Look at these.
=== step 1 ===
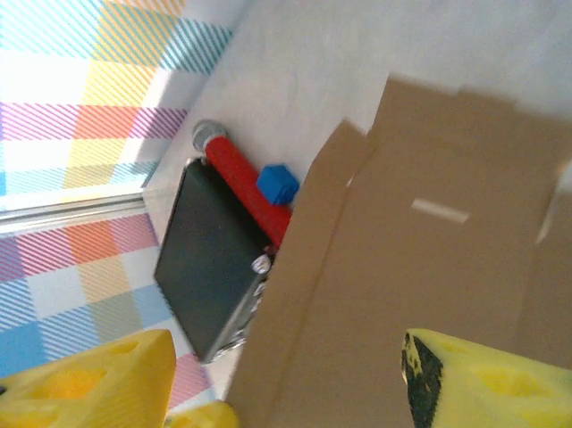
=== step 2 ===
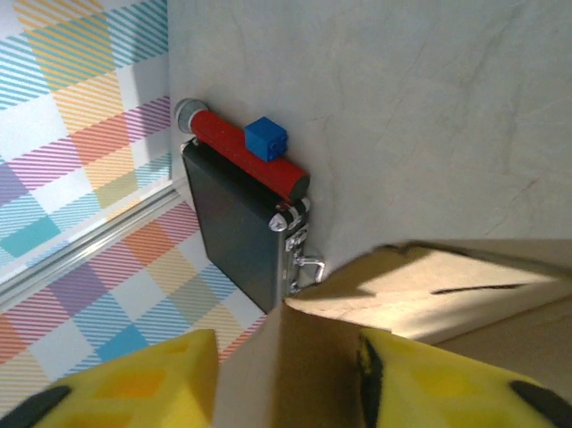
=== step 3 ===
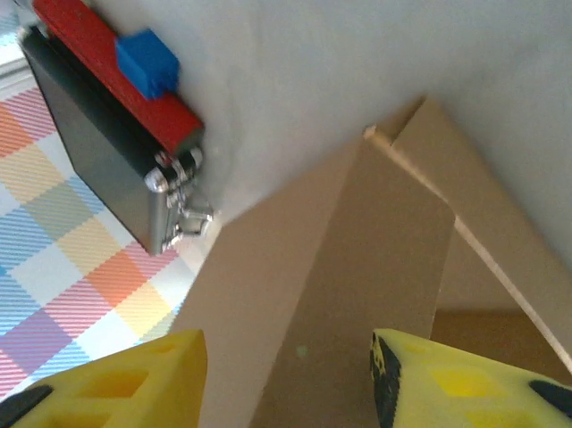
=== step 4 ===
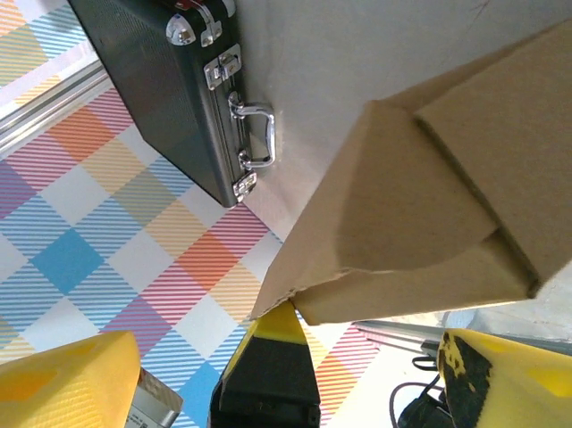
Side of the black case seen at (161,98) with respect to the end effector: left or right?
Left
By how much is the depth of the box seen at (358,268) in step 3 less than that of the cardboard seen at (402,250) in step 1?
14.1 cm
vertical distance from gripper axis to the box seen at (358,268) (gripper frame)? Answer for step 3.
Up: 0.8 cm
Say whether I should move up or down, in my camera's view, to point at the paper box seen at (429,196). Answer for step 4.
Up
